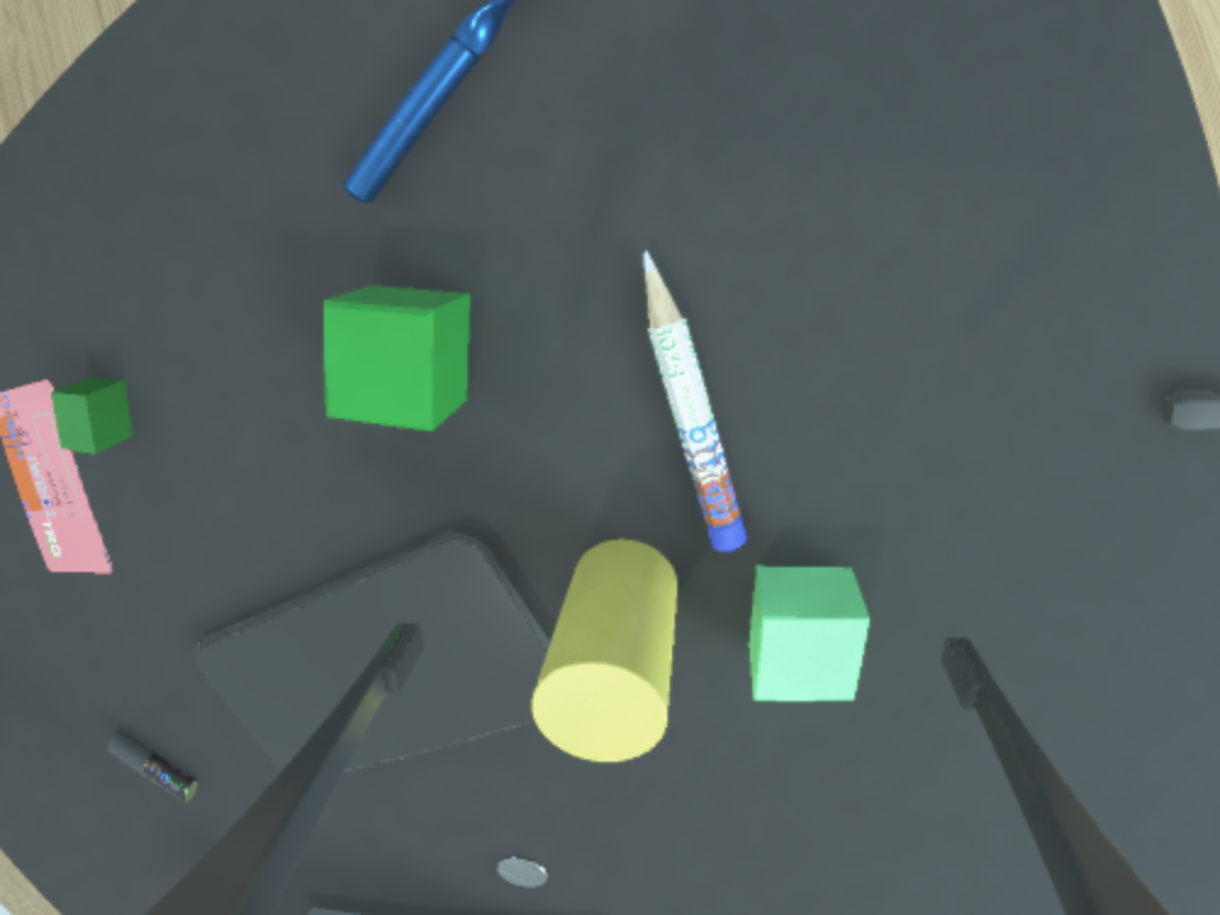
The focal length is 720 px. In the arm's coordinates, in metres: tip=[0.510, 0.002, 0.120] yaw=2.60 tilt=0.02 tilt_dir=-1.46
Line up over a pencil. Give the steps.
Pencil: pixel (692, 414)
Where the gripper would land: (692, 475)
Gap right in the picture ≈ 0.000 m
Gap up in the picture ≈ 0.022 m
Picture right, in the arm's axes = (cos(yaw), sin(yaw)) = (cos(2.60), sin(2.60)) = (-0.857, 0.516)
Picture up, in the arm's axes = (-sin(yaw), cos(yaw)) = (-0.516, -0.857)
Move = gap right * picture right + gap up * picture up = 0.000 * (-0.857, 0.516) + 0.022 * (-0.516, -0.857) = (-0.011, -0.019) m
New position = tip + move = (0.510, 0.002) + (-0.011, -0.019) = (0.499, -0.017) m
Distance to move = sqrt((-0.011)^2 + (-0.019)^2) = 0.022 m
Already lined up (within 0.02 m)? 0.022 >= 0.02, so no
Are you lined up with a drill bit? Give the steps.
Drill bit: pixel (476, 40)
Where the gripper would land: (692, 475)
Gap right in the picture ≈ -0.060 m
Gap up in the picture ≈ 0.124 m
Picture right, in the arm's axes = (cos(yaw), sin(yaw)) = (cos(2.60), sin(2.60)) = (-0.857, 0.516)
Picture up, in the arm's axes = (-sin(yaw), cos(yaw)) = (-0.516, -0.857)
Move = gap right * picture right + gap up * picture up = -0.060 * (-0.857, 0.516) + 0.124 * (-0.516, -0.857) = (-0.013, -0.137) m
New position = tip + move = (0.510, 0.002) + (-0.013, -0.137) = (0.497, -0.135) m
Distance to move = sqrt((-0.013)^2 + (-0.137)^2) = 0.138 m
Lined up (within 0.02 m)? 0.138 >= 0.02, so no
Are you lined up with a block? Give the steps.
Block: pixel (807, 633)
Where the gripper would land: (692, 475)
Gap right in the picture ≈ 0.033 m
Gap up in the picture ≈ -0.035 m
Picture right, in the arm's axes = (cos(yaw), sin(yaw)) = (cos(2.60), sin(2.60)) = (-0.857, 0.516)
Picture up, in the arm's axes = (-sin(yaw), cos(yaw)) = (-0.516, -0.857)
Move = gap right * picture right + gap up * picture up = 0.033 * (-0.857, 0.516) + (-0.035) * (-0.516, -0.857) = (-0.010, 0.047) m
New position = tip + move = (0.510, 0.002) + (-0.010, 0.047) = (0.500, 0.049) m
Distance to move = sqrt((-0.010)^2 + 0.047^2) = 0.048 m
Lined up (within 0.02 m)? 0.048 >= 0.02, so no
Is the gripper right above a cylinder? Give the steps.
Cylinder: pixel (610, 655)
Where the gripper would land: (692, 475)
Gap right in the picture ≈ -0.018 m
Gap up in the picture ≈ -0.022 m
Picture right, in the arm's axes = (cos(yaw), sin(yaw)) = (cos(2.60), sin(2.60)) = (-0.857, 0.516)
Picture up, in the arm's axes = (-sin(yaw), cos(yaw)) = (-0.516, -0.857)
Move = gap right * picture right + gap up * picture up = -0.018 * (-0.857, 0.516) + (-0.022) * (-0.516, -0.857) = (0.027, 0.010) m
New position = tip + move = (0.510, 0.002) + (0.027, 0.010) = (0.537, 0.012) m
Distance to move = sqrt(0.027^2 + 0.010^2) = 0.029 m
Lined up (within 0.02 m)? 0.029 >= 0.02, so no
